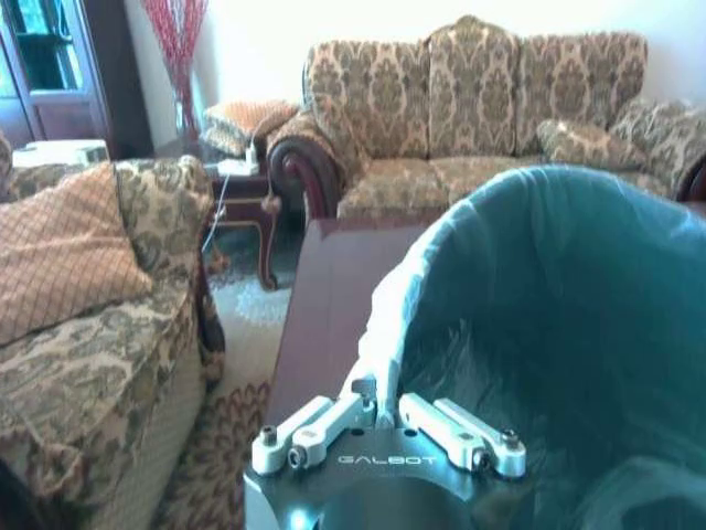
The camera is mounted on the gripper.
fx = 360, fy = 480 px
How far back from the lens is the surface at x=185, y=216? Tell me briefly. It's about 1.19 m away.
Looking at this photo, what's the depth of the surface at x=507, y=289? Tell me briefly. Close to 0.23 m.
Can you estimate how far the surface at x=655, y=40 is from the surface at x=507, y=289? Tell me briefly. Straight line: 3.00 m.
whats closer to the camera the surface at x=656, y=104 or the surface at x=655, y=40
Tell me briefly. Closer: the surface at x=656, y=104
What is the distance between the camera and the surface at x=584, y=453? Tell me briefly. Estimated at 0.24 m.
Checking: how far is the surface at x=643, y=93 from my camera right now? Tell me briefly. 2.39 m or so.
Tell me the distance from the viewpoint to the surface at x=132, y=116. Tell me briefly. It's 2.32 m away.
